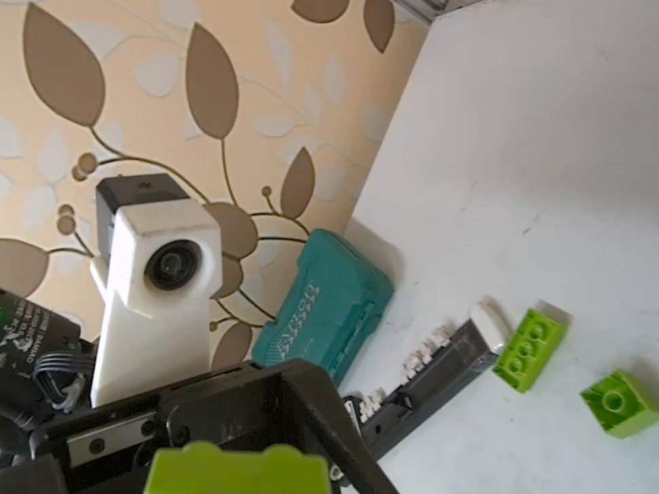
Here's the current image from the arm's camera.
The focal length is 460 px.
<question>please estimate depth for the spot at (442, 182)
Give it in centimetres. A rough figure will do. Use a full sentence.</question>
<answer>The distance from the camera to the spot at (442, 182) is 60cm.</answer>
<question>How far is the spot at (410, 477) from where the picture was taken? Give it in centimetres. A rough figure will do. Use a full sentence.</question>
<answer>The range from the camera to the spot at (410, 477) is 48cm.</answer>
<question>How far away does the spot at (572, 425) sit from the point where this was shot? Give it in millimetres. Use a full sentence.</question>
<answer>The distance from the camera to the spot at (572, 425) is 388mm.</answer>
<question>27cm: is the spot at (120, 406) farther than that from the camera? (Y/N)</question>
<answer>N.</answer>
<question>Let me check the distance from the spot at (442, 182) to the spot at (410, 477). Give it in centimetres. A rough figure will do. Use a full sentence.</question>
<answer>The spot at (442, 182) and the spot at (410, 477) are 32cm apart.</answer>
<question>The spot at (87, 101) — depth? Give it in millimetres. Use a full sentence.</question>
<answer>The distance from the camera to the spot at (87, 101) is 620mm.</answer>
